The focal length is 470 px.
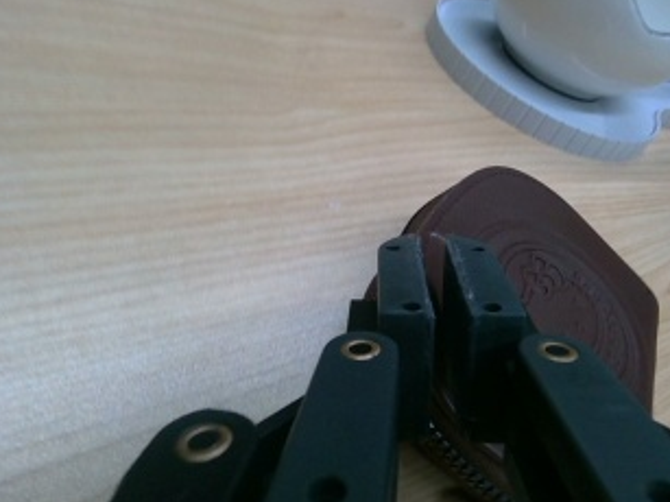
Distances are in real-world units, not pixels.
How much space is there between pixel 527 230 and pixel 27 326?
0.148 metres

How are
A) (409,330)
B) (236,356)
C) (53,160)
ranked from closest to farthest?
1. (409,330)
2. (236,356)
3. (53,160)

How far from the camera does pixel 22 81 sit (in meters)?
0.170

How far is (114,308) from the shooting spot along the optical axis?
12.9 centimetres

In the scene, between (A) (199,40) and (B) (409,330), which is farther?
(A) (199,40)

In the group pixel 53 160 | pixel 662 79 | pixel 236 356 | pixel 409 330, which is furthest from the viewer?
pixel 662 79

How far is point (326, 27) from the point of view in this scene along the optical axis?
26.3 centimetres

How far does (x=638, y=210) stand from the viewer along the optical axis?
0.241m

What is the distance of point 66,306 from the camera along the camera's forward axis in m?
0.126

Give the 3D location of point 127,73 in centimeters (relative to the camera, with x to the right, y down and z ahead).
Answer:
(-7.9, -6.8, 18.9)

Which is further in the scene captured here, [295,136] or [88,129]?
[295,136]

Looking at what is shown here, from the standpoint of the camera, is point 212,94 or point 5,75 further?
point 212,94

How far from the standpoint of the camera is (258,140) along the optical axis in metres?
0.187

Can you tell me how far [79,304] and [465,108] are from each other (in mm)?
210

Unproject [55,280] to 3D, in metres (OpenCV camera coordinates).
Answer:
(-0.072, 0.008, 0.130)

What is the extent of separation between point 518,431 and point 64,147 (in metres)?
0.155

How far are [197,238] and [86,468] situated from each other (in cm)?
6.8

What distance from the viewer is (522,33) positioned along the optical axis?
0.839 feet

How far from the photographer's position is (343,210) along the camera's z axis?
0.579ft

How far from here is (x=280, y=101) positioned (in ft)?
0.680

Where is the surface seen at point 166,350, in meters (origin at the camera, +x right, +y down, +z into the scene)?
(-0.043, 0.025, 0.126)

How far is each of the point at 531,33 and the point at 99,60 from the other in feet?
0.698

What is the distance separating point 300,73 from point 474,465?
0.624ft
